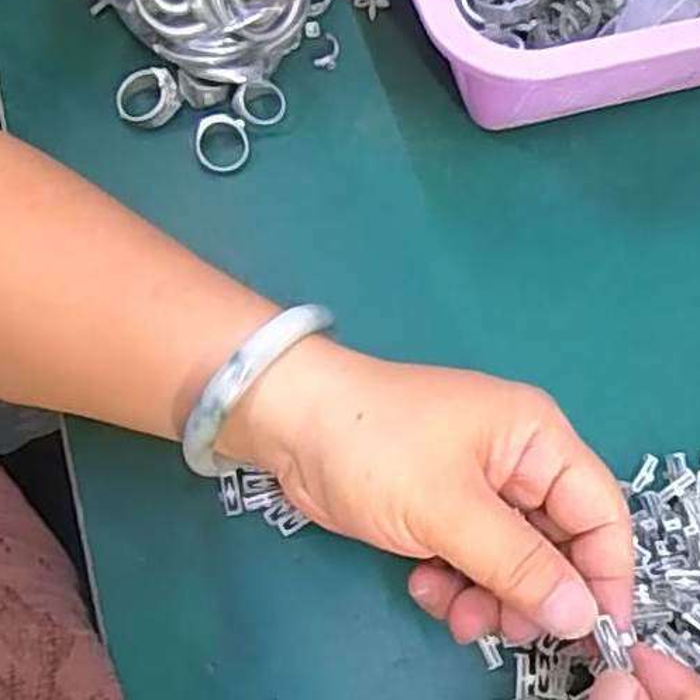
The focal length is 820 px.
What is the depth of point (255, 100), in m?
0.362
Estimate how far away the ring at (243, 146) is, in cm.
36.2
